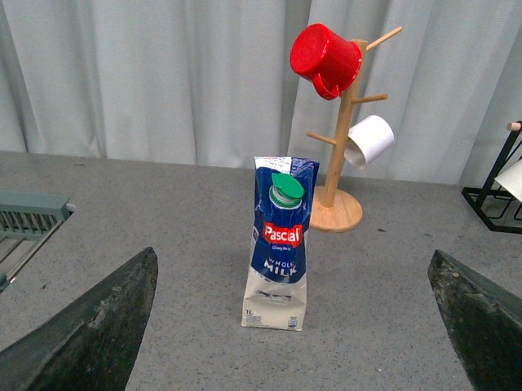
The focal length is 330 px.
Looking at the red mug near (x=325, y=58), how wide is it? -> 0.092m
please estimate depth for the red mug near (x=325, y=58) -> 0.395m
